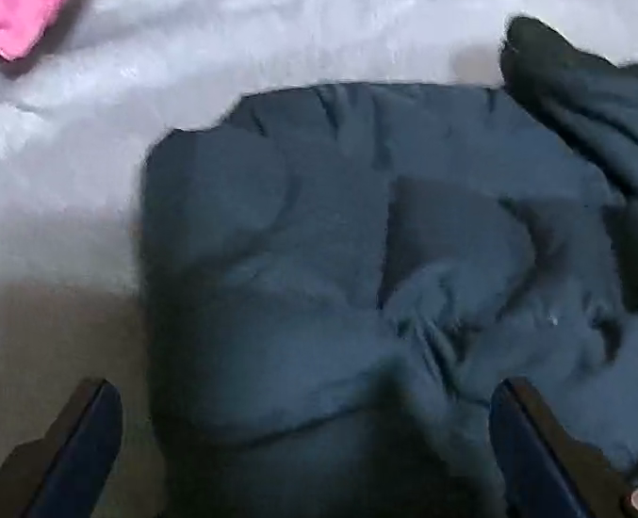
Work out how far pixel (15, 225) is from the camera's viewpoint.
It's roughly 22.4 cm from the lens.
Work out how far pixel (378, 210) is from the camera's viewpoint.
It's roughly 20.5 cm from the lens.
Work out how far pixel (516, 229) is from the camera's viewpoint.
It's roughly 20.5 cm from the lens.
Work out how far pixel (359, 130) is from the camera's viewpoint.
It's roughly 24.1 cm from the lens.
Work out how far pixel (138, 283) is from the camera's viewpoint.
It's roughly 21.4 cm from the lens.
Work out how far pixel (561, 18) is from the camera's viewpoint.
It's roughly 38.8 cm from the lens.
